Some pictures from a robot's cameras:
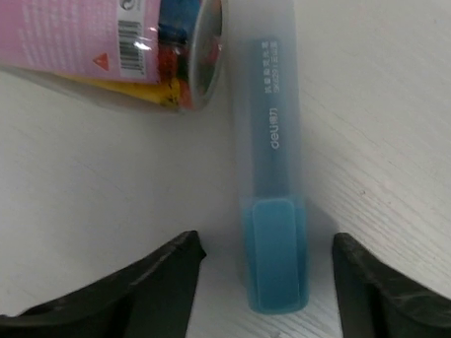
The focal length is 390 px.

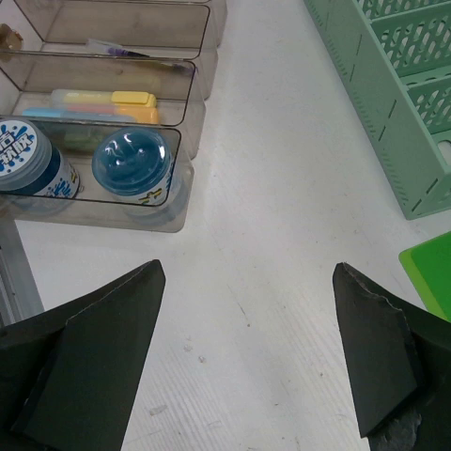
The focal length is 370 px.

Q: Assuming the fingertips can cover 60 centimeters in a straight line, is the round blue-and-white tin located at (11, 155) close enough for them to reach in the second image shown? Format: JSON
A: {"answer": true}
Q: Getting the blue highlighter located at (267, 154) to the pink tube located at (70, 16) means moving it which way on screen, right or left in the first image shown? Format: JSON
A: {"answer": "left"}
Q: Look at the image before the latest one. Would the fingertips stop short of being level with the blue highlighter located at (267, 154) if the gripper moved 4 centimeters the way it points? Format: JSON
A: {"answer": false}
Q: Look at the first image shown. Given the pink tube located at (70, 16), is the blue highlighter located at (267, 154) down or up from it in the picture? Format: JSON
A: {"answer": "down"}
